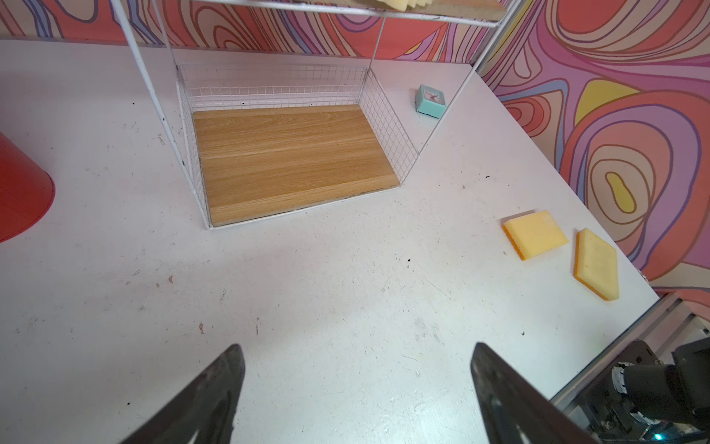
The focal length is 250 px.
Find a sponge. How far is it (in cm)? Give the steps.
Position in the image: (595, 264)
Endpoints: (593, 232), (597, 294)
Size in the image = √((597 - 593)² + (294 - 232)²) = 62 px
True size ≈ 11.9 cm
Distance from the camera = focal length · true size / size in the image = 250 · 11.9 / 62 = 48.0 cm
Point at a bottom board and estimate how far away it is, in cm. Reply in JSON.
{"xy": [282, 159], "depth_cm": 38.3}
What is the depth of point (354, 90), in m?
0.535
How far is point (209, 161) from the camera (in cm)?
34.7
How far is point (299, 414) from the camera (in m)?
0.255
